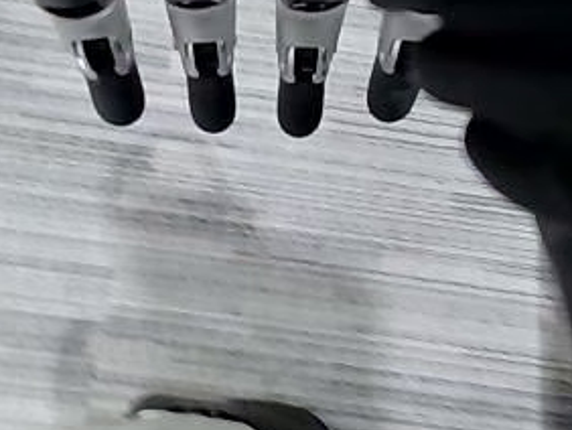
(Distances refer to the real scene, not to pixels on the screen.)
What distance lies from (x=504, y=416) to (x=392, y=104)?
52.3 cm

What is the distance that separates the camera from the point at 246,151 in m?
0.638

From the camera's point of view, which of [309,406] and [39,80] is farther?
[39,80]

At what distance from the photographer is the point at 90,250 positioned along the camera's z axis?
603 millimetres

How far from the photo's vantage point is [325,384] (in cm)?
59.1

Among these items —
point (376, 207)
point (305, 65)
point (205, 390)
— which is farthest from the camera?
point (376, 207)

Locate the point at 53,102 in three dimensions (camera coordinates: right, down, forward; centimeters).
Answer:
(-23.4, -11.4, 63.5)

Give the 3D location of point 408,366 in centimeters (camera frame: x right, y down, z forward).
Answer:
(11.6, 14.3, 60.1)

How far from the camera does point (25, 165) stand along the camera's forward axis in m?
0.617

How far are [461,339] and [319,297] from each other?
0.143 meters

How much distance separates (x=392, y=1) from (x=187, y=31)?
0.107 metres

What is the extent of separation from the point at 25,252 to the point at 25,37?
0.741ft

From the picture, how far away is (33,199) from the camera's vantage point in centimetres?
61.0

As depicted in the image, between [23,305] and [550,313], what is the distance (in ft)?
1.655

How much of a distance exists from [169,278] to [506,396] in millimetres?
339

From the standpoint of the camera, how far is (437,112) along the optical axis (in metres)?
0.665

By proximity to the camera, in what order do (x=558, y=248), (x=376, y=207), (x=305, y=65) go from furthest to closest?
(x=376, y=207) → (x=305, y=65) → (x=558, y=248)

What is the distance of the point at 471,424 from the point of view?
594mm

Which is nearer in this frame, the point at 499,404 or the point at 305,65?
the point at 305,65

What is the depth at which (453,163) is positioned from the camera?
0.653 metres

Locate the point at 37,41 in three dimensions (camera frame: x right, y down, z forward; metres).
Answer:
(-0.256, -0.179, 0.649)

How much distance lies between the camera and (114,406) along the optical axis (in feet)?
1.874

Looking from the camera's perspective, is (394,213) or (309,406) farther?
(394,213)
